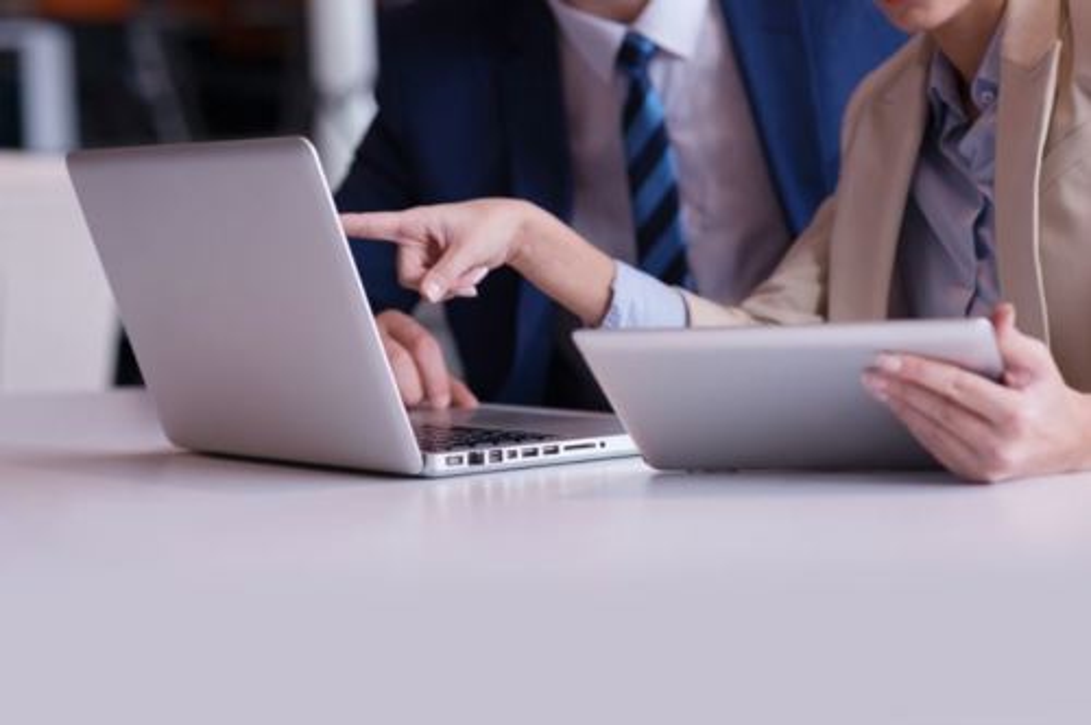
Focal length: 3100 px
- the shirt cuff @ (642, 302) range from camera: 8 ft
